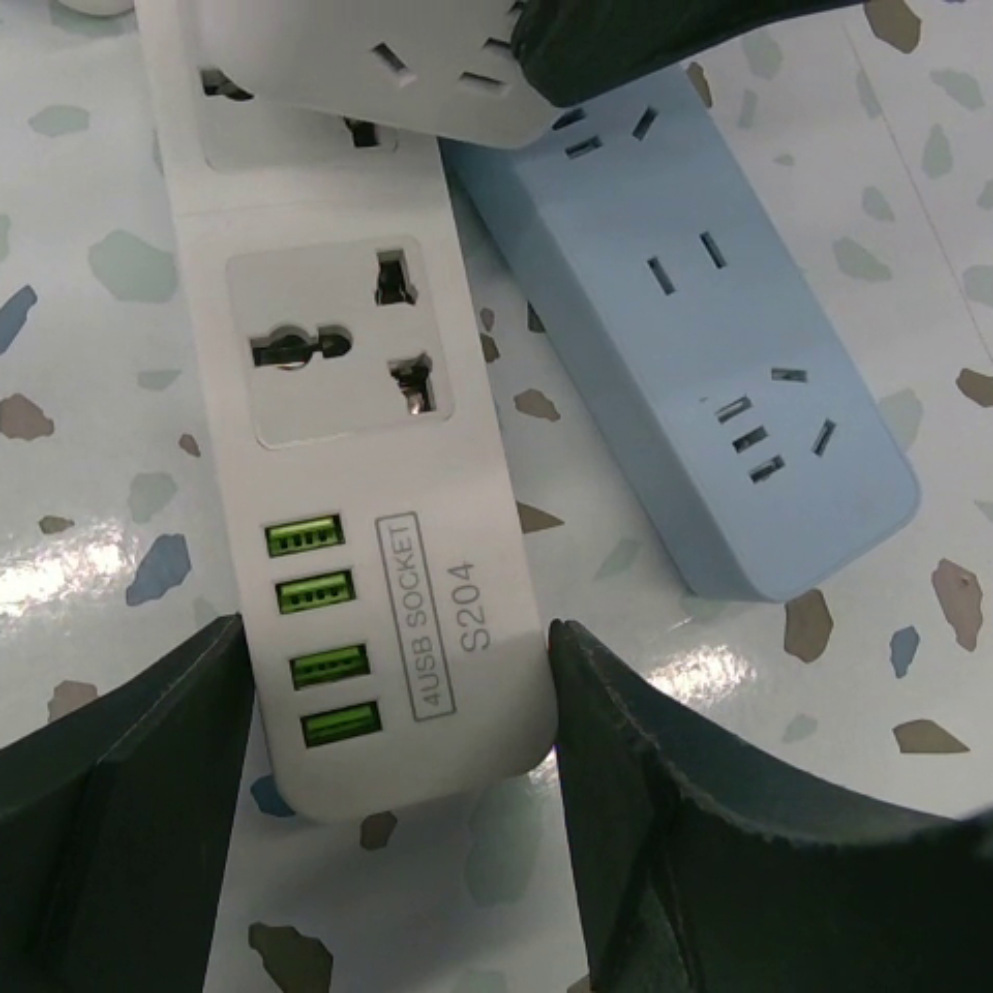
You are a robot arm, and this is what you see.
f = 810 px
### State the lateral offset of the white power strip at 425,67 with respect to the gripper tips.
0.6 centimeters right

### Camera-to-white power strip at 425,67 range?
10.6 centimeters

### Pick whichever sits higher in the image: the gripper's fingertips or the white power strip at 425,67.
the white power strip at 425,67

